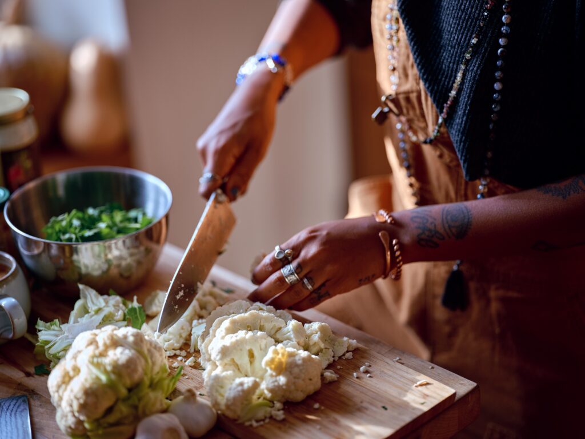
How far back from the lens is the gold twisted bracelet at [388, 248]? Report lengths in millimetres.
956 mm
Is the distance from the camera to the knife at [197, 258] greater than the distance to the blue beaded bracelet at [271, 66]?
No
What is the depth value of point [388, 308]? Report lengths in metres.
1.128 m
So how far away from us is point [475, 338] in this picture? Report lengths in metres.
1.086 m
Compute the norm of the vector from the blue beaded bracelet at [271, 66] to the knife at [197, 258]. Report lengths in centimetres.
29.2 cm
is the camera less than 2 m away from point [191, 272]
Yes
